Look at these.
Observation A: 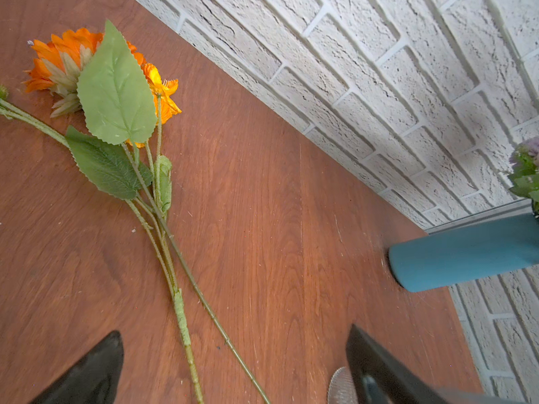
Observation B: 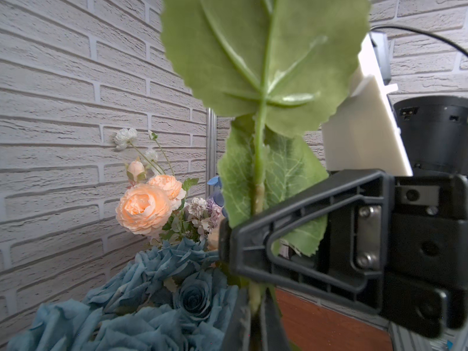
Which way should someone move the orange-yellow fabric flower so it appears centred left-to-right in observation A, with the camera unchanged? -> right
